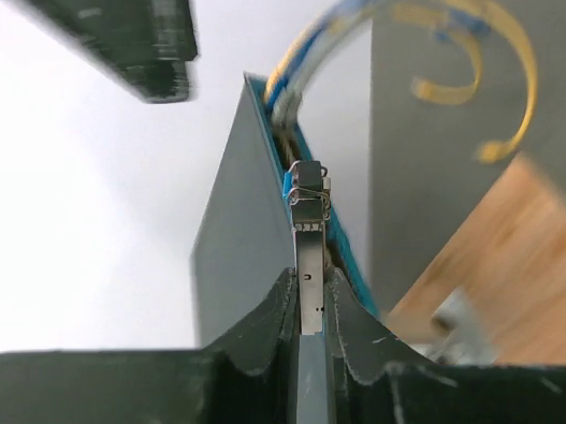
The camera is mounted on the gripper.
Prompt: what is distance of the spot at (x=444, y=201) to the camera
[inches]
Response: 22.5 in.

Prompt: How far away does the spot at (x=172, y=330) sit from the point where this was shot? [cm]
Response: 62.5 cm.

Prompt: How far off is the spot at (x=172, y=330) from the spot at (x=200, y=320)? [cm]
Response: 10.9 cm.

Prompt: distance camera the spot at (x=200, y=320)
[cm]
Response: 54.0 cm.

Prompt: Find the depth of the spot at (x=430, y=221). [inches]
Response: 23.6 in.

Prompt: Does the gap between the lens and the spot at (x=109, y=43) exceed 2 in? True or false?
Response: True.

